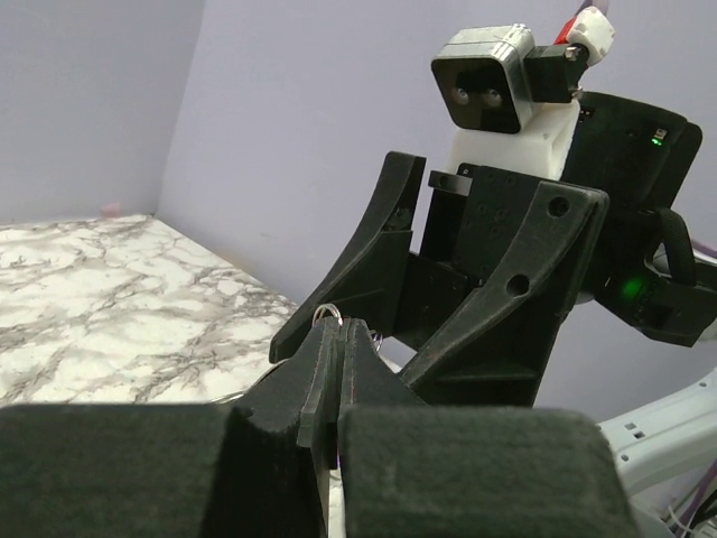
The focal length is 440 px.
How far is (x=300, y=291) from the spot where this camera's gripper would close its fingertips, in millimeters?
680

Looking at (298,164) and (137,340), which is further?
(298,164)

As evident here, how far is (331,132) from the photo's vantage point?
0.732 meters

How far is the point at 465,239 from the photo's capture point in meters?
0.205

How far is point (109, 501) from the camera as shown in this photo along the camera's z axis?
0.095 feet

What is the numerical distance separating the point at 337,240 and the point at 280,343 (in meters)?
0.582

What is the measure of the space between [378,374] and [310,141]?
2.316 ft

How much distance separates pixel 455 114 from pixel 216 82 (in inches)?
27.98

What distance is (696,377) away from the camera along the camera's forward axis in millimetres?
615

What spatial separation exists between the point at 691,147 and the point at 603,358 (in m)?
0.493

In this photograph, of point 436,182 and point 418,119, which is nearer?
point 436,182

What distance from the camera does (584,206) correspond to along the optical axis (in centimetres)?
15.5

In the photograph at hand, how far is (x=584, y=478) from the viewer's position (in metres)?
0.030

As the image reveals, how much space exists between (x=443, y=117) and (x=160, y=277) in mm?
500

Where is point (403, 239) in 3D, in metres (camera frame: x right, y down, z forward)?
(0.021, -0.018, 0.220)

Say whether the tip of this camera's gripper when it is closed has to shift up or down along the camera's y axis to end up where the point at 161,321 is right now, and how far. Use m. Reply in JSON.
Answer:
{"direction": "down", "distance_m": 0.044}

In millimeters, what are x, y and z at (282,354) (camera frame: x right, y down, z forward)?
(-35, 35, 194)

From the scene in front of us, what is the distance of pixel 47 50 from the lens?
59.0 cm

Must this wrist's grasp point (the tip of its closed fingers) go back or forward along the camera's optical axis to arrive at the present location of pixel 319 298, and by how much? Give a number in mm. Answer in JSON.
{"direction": "forward", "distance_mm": 52}

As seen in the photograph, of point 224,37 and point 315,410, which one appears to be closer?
point 315,410

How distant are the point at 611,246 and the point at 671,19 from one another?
45.1 cm

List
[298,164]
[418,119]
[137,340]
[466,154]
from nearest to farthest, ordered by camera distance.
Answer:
1. [466,154]
2. [137,340]
3. [418,119]
4. [298,164]

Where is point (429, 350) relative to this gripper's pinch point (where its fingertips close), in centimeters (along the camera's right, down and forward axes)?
(3.1, 0.9, 1.1)

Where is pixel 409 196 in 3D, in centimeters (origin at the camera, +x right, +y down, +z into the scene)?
(2.3, -3.8, 21.7)

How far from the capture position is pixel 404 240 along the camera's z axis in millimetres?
221

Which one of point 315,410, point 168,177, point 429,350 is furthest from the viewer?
point 168,177

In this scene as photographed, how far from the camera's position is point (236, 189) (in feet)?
2.702
